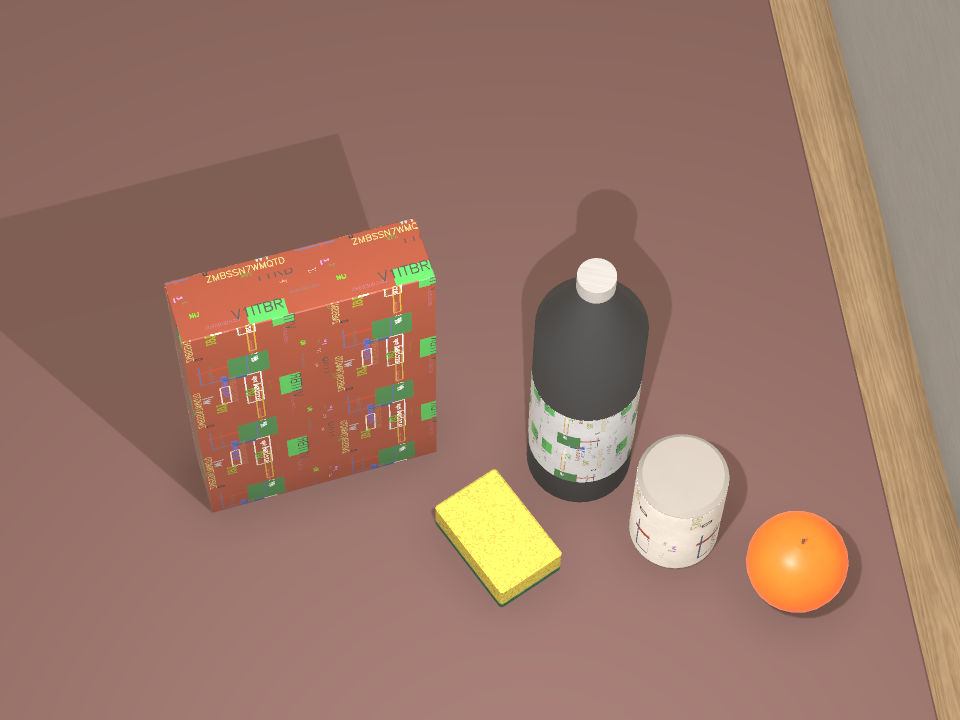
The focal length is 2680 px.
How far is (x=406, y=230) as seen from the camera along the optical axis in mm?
2014

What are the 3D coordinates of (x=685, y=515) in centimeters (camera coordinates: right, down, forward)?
(16.3, 12.3, 212.4)

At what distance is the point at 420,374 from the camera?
6.987 feet

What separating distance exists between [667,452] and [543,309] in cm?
17.8

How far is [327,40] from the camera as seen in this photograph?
2457 mm

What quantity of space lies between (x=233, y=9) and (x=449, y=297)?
363mm

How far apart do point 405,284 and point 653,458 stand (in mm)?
281

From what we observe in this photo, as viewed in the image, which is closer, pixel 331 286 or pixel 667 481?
pixel 331 286

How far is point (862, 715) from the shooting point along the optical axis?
7.093ft

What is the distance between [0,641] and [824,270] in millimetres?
778

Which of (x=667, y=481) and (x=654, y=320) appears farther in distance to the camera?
(x=654, y=320)

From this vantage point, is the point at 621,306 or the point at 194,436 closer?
the point at 621,306

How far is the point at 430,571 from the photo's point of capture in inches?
87.23

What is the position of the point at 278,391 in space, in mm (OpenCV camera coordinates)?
(-157, 24, 2081)

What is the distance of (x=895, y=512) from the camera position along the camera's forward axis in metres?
2.970

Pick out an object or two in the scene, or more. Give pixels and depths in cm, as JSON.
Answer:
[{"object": "sponge", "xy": [498, 537], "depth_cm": 219.5}, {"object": "bottle", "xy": [585, 384], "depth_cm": 205.3}]

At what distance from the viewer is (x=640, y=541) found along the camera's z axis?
220.3 cm

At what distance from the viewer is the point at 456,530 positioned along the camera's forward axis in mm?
2197
